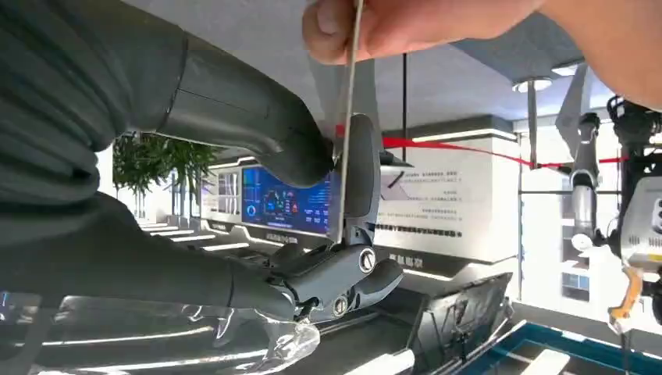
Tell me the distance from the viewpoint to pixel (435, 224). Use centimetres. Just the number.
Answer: 564.1
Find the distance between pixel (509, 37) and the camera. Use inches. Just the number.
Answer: 99.8
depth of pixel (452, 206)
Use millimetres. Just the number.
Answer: 5445
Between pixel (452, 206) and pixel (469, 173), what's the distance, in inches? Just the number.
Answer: 23.6
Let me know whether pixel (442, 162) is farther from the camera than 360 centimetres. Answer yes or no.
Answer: yes
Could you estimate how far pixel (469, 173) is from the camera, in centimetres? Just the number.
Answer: 527.2
